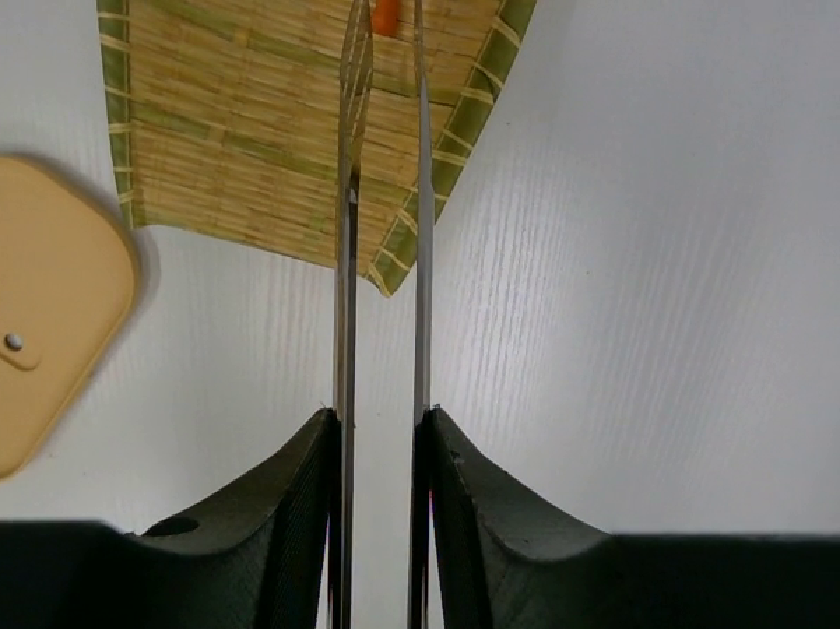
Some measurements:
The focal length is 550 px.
**Question:** Project the fingertip-to-woven tray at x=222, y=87 vector onto the approach axis: how long is it in inches?
**Answer:** about 6.1 inches

**Question:** What is the lateral distance, with direction, from the gripper tips to the woven tray in inches?
**Answer:** left by 2.7 inches

